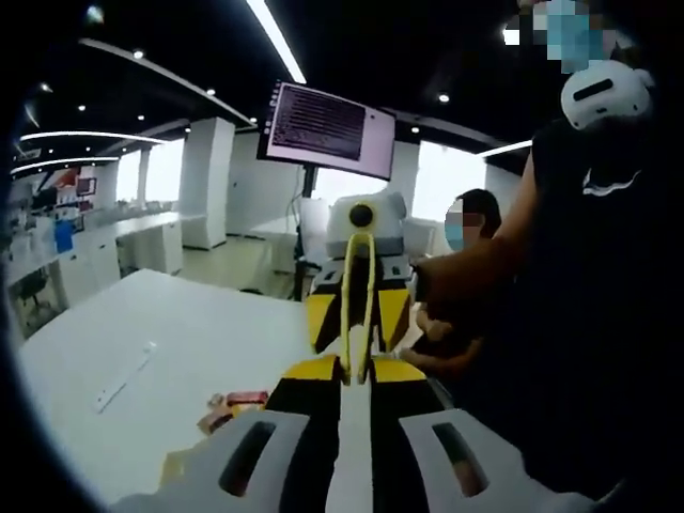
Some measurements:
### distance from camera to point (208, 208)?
3.53 m

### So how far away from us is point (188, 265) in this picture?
2.83 m

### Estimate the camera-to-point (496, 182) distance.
4.23 m

